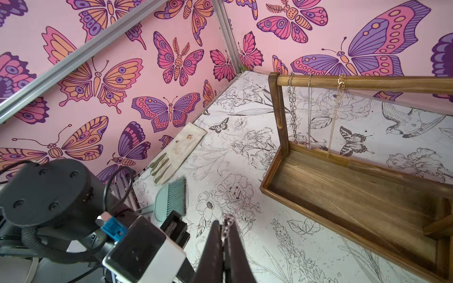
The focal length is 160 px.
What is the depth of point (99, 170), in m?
0.62
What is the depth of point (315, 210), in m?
0.36
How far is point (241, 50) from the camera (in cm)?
76.2
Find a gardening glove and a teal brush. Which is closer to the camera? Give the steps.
Gardening glove: pixel (176, 151), depth ≈ 63.4 cm
Teal brush: pixel (176, 198), depth ≈ 50.9 cm
Compare the depths: 50.9 < 63.4
Closer: teal brush
